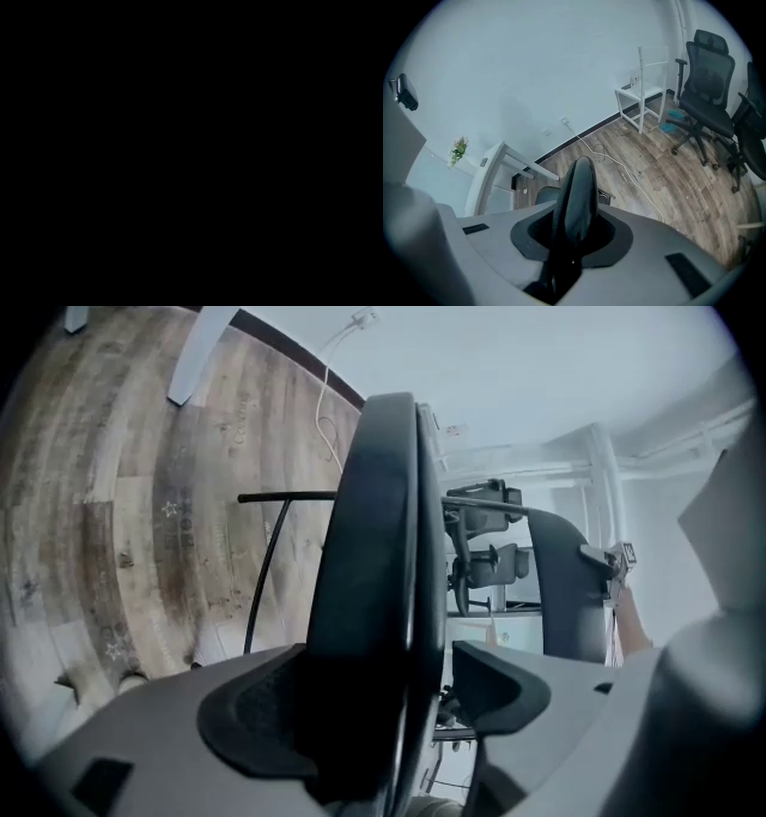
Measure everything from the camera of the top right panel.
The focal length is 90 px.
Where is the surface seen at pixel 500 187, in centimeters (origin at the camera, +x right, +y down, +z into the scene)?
(-120.0, 53.2, 118.4)

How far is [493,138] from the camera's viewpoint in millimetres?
887

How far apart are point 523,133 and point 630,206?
4.402 ft

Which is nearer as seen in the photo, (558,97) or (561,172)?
(558,97)

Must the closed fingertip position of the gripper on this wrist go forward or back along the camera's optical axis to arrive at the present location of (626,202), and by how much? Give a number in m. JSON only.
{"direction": "forward", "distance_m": 0.562}

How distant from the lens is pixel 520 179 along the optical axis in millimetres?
1482

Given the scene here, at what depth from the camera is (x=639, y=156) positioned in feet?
2.635

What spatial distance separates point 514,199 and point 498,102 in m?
1.471

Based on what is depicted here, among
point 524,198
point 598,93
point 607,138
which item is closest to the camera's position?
point 598,93

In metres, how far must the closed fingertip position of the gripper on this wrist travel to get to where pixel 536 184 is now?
1.311

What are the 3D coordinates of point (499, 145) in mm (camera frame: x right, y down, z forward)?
(-516, -69, 517)

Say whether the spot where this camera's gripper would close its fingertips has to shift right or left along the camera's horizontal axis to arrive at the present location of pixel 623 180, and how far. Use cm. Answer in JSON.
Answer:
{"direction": "right", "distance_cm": 47.5}

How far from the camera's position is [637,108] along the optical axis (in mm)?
1088

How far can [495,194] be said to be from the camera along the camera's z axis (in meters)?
1.057

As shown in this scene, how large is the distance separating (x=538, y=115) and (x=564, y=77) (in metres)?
0.461

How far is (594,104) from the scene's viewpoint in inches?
37.76

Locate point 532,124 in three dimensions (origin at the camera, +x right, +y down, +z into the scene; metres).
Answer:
(-0.476, -0.351, 0.942)

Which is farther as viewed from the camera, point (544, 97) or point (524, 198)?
point (524, 198)

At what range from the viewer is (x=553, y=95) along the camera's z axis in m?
0.782

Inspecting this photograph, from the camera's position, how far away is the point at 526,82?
0.613 m

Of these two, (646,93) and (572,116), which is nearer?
(646,93)

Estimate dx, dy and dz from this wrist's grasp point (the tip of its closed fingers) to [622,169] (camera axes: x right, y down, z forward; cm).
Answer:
(48.5, 9.1, 71.5)

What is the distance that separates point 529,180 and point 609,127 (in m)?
1.450

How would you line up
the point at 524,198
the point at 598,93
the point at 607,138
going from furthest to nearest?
the point at 524,198 → the point at 607,138 → the point at 598,93

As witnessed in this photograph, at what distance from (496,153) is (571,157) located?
848 millimetres

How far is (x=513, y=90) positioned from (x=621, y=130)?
125.9cm

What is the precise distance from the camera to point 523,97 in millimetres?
702
